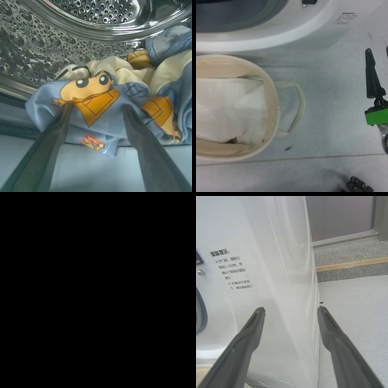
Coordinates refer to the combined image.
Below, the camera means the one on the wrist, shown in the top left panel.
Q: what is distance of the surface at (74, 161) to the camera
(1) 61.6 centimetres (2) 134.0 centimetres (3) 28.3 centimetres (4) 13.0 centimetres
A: (4)
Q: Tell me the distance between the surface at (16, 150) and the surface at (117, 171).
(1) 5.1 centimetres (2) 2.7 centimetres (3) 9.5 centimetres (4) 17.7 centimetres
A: (3)
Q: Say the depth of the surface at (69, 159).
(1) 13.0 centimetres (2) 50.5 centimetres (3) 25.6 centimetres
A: (1)
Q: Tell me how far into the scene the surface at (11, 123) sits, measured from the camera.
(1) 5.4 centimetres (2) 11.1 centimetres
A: (2)
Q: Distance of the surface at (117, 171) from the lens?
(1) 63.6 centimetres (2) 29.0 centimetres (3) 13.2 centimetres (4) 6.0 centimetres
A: (3)
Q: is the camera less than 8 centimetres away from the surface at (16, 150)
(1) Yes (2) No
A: (2)
